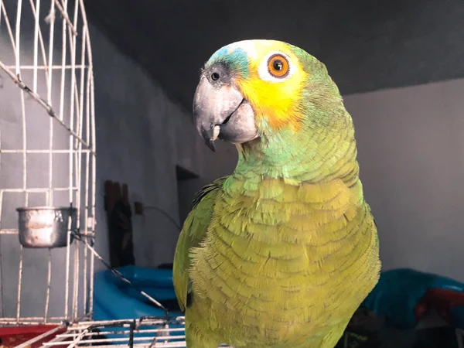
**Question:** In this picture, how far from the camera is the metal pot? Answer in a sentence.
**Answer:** I'd estimate 67.1 cm.

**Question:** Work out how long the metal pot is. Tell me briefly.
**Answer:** Roughly 8.3 cm.

